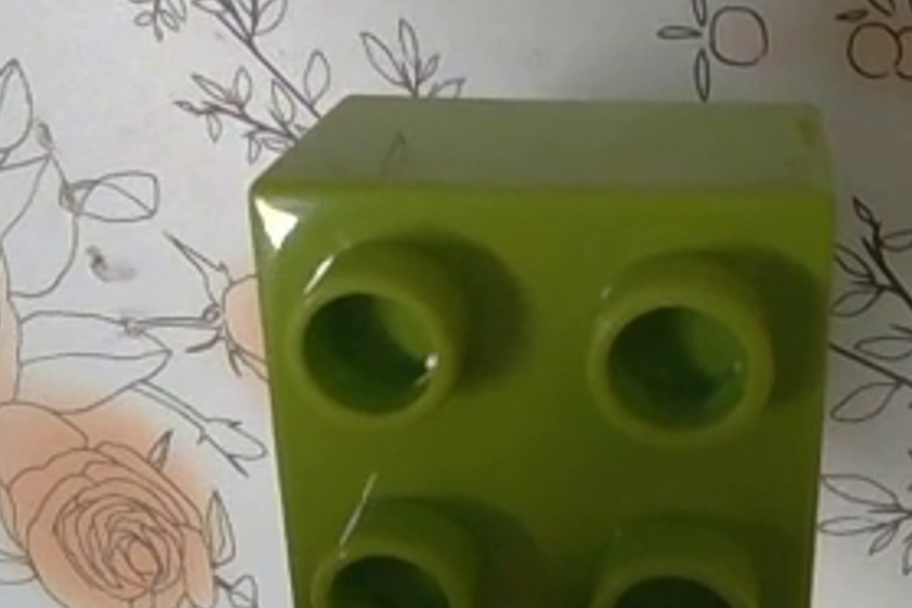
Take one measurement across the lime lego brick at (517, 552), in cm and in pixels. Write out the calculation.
Physical size ≈ 3.3 cm
Edge pixels: (289, 552), (809, 552)
Apparent size = 809 − 289 = 520 px
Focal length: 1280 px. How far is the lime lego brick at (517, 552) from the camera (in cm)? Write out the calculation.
Distance from the camera = focal length × physical size / apparent size = 1280 × 3.3 / 520 = 8.1 cm
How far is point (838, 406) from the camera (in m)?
0.131
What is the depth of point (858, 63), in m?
0.121
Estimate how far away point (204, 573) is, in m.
0.154
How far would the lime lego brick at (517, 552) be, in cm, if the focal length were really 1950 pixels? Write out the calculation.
Distance from the camera = focal length × physical size / apparent size = 1950 × 3.3 / 520 = 12.4 cm
